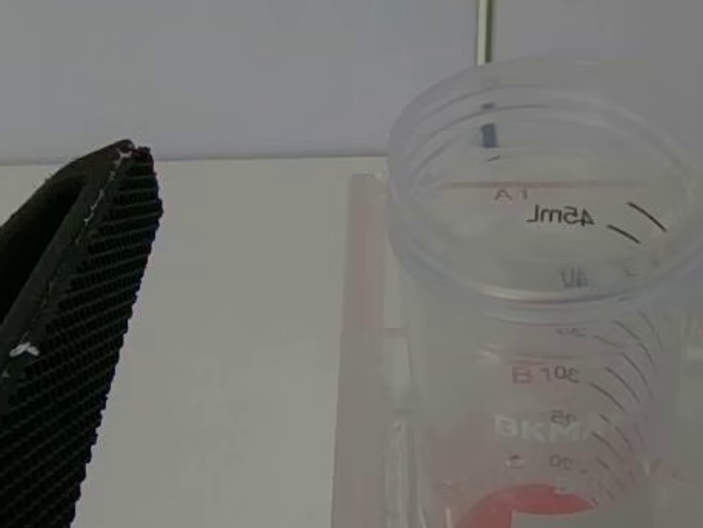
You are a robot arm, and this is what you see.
How far back from the lens is the point at 65,77?
27.1 centimetres
Estimate how far from the lens the point at 176,365 is.
23.6 centimetres
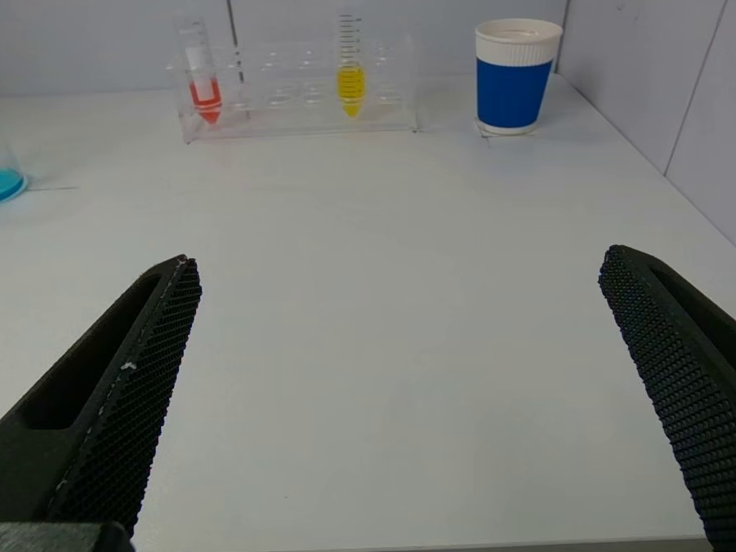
How far back from the lens is the point at 33,521?
6.3 centimetres
Estimate how far from the lens the point at 258,357 is.
29.9 centimetres
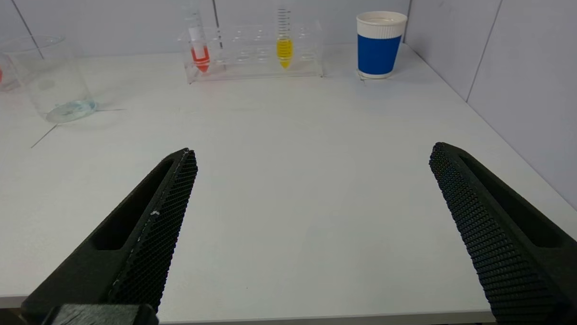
How far back from the lens is the point at 177,266?
25.2 centimetres
Estimate how far from the lens the point at 464,214 is.
9.8 centimetres
